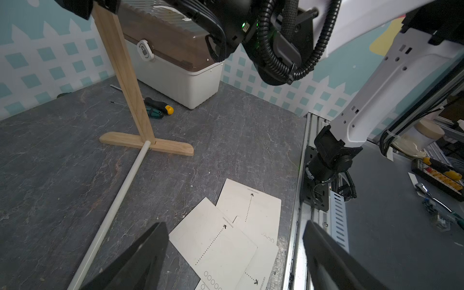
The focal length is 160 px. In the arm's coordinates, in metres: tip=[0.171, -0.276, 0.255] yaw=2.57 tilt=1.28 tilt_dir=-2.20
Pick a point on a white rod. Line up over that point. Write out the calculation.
White rod: pixel (78, 279)
Going straight down, the gripper lands at: (205, 287)
Offset right in the picture ≈ -0.185 m
Offset up in the picture ≈ 0.005 m
Picture right, in the arm's axes = (cos(yaw), sin(yaw)) = (cos(2.57), sin(2.57)) = (-0.841, 0.541)
Picture up, in the arm's axes = (-sin(yaw), cos(yaw)) = (-0.541, -0.841)
Move = offset right × picture right + offset up × picture up = -0.185 × (-0.841, 0.541) + 0.005 × (-0.541, -0.841) = (0.153, -0.104) m
New position = tip + move = (0.171, -0.276) + (0.153, -0.104) = (0.324, -0.380) m
Length of the move = √(0.153² + (-0.104)²) = 0.185 m
Lined up before moving (within 0.02 m)? 0.185 ≥ 0.02, so no
